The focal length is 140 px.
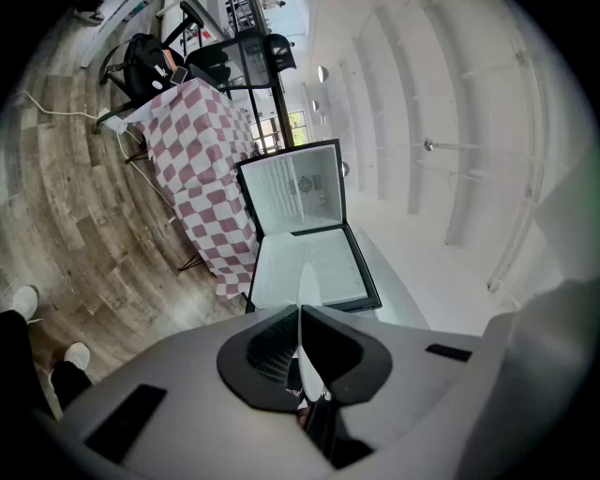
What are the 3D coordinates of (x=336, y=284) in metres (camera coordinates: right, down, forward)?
(0.122, 0.153, 0.452)

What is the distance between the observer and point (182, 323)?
0.791m

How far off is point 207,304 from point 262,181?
1.172 meters

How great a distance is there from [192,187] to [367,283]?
0.763 meters

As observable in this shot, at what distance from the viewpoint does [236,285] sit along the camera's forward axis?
0.779 meters

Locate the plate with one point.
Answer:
(306,299)

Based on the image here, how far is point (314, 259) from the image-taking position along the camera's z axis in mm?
553

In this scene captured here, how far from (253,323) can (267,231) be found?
0.681m

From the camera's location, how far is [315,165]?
0.723 m

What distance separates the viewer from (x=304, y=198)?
82.2 centimetres

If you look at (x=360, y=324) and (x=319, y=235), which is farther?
(x=319, y=235)

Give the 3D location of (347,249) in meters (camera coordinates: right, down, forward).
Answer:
(0.194, 0.045, 0.555)

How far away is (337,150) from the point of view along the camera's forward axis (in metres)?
0.513

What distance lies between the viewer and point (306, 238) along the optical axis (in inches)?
25.09

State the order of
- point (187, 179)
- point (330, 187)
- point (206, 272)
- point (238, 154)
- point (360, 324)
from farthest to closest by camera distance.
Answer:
1. point (206, 272)
2. point (330, 187)
3. point (238, 154)
4. point (187, 179)
5. point (360, 324)

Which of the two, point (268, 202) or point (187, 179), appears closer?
point (187, 179)

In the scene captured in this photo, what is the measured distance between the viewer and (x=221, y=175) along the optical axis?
480mm

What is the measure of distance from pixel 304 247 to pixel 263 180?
0.457m
